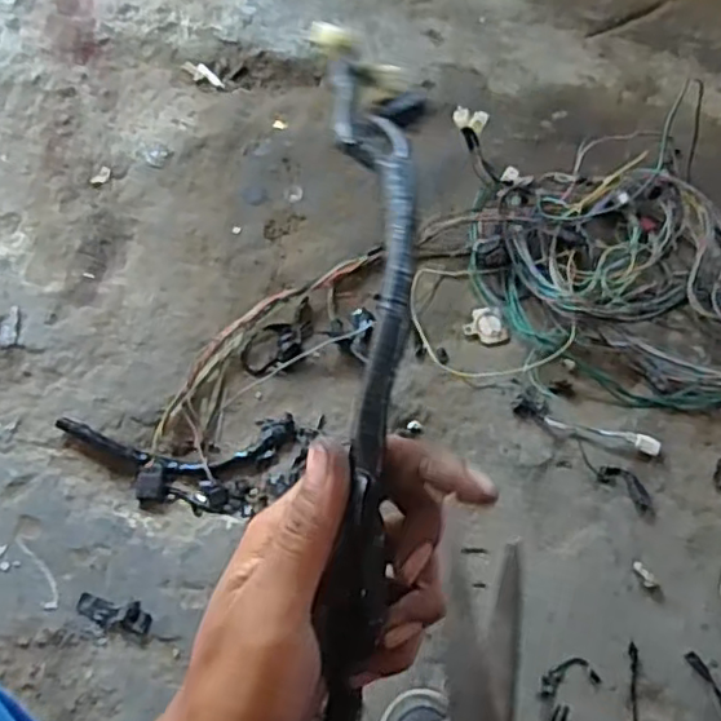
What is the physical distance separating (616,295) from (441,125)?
371mm

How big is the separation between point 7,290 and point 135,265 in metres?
0.16

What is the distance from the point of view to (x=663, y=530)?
0.83m

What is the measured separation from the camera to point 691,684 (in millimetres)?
754

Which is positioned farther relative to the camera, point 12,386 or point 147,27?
point 147,27

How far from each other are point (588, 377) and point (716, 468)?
175 millimetres

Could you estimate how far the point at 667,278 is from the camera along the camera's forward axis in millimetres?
973

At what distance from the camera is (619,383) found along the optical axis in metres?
0.93

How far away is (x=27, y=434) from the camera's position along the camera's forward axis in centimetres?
89.0

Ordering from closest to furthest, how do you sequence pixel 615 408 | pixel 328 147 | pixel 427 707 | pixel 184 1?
pixel 427 707 → pixel 615 408 → pixel 328 147 → pixel 184 1

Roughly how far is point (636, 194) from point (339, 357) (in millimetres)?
445

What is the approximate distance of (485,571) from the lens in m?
0.81

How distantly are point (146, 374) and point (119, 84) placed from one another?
0.49 meters

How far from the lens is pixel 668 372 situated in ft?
2.98

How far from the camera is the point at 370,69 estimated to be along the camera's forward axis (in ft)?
1.35

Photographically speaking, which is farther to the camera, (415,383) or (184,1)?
(184,1)

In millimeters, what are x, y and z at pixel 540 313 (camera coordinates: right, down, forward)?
(230, -60, 965)

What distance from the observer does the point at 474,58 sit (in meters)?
1.16

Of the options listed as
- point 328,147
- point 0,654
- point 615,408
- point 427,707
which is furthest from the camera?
point 328,147

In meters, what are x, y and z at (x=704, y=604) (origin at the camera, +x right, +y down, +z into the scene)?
(0.361, 0.254, 0.791)

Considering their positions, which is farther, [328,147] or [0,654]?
[328,147]

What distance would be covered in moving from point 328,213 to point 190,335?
25.4cm

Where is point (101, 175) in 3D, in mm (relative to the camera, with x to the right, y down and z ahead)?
(-359, -258, 1077)
